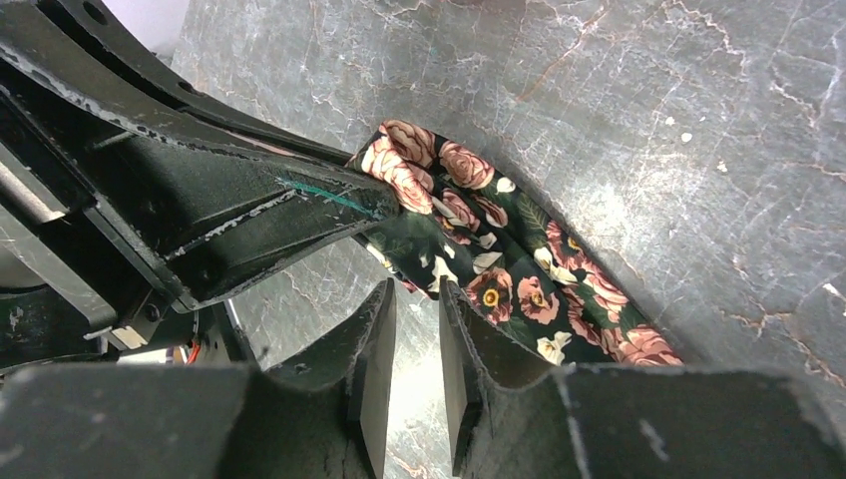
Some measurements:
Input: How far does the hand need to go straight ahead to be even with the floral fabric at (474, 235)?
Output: 2.0 centimeters
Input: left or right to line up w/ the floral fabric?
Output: right
